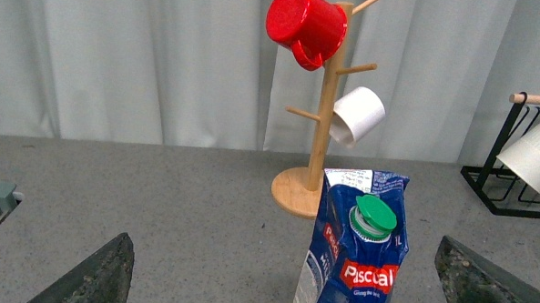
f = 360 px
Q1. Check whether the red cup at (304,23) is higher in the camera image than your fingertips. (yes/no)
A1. Yes.

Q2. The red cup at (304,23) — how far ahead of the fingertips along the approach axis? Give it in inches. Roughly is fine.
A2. The axial distance from the jaws to the red cup at (304,23) is 13 in.

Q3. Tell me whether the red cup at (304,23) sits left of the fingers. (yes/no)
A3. no

